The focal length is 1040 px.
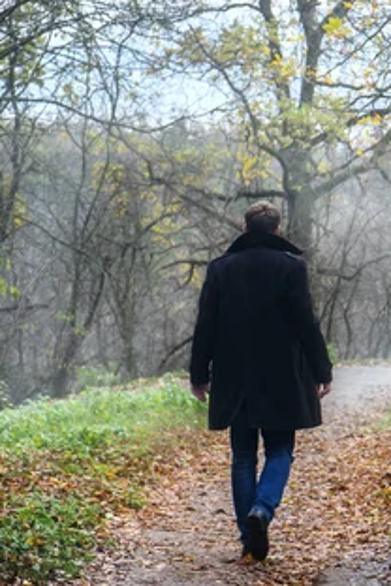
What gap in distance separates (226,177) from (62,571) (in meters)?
24.2

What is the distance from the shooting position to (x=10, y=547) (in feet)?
23.1

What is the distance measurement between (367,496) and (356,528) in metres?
1.36

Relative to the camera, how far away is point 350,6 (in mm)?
9348

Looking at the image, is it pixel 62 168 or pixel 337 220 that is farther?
pixel 337 220

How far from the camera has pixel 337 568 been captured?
24.6 feet

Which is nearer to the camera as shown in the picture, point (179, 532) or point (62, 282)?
point (179, 532)

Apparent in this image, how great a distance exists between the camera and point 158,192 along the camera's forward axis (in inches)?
1084

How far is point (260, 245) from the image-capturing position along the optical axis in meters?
7.73

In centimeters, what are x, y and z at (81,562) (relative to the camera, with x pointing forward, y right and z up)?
(749, -80, -191)

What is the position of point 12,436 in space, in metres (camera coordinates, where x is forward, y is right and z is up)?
(11.66, -2.02, -1.58)

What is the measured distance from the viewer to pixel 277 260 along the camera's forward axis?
299 inches

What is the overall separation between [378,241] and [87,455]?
3068cm

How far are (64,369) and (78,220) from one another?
461 cm

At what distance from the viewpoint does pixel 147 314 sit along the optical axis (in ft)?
113

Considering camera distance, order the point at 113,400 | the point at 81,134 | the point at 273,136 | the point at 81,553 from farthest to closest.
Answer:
the point at 81,134
the point at 273,136
the point at 113,400
the point at 81,553

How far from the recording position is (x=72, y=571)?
23.7ft

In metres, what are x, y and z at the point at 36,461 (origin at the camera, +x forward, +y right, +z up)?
(10.45, -1.57, -1.66)

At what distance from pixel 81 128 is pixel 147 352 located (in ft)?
36.4

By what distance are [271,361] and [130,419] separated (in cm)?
743

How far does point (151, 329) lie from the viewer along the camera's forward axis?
1426 inches

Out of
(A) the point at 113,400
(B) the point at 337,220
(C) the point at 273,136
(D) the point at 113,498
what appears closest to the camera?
(D) the point at 113,498
